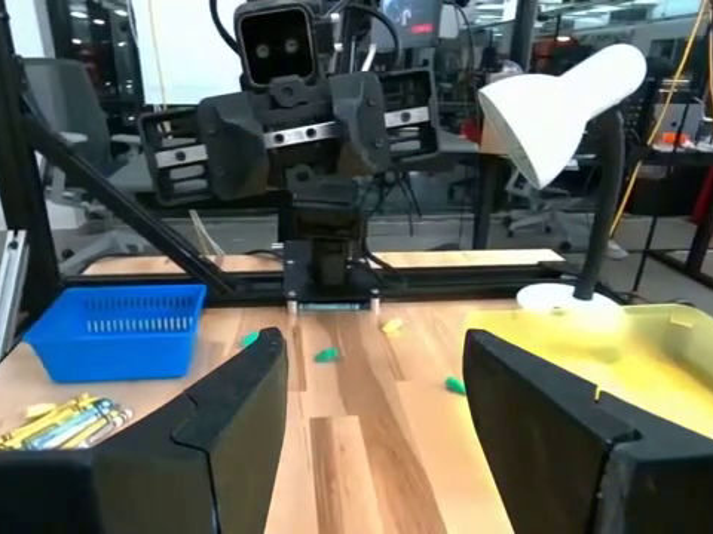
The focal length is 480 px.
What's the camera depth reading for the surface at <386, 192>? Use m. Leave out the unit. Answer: 3.56
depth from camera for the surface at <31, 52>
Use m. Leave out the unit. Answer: 2.81
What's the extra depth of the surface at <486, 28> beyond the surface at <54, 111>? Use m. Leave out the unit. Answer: 1.01
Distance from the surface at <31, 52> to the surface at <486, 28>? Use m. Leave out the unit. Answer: 2.91
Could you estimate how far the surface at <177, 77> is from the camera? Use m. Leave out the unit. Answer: 2.74
